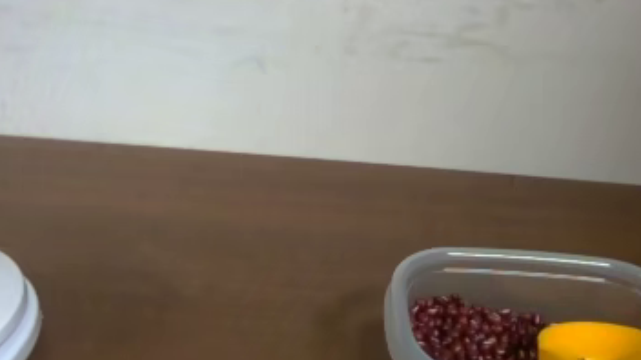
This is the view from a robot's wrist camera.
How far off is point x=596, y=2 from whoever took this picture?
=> 55.6 centimetres
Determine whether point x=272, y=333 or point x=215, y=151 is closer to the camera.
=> point x=272, y=333
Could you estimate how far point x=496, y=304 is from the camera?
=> 33.9 centimetres
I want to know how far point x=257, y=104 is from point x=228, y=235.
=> 18.0 centimetres
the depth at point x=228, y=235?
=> 48.4 centimetres
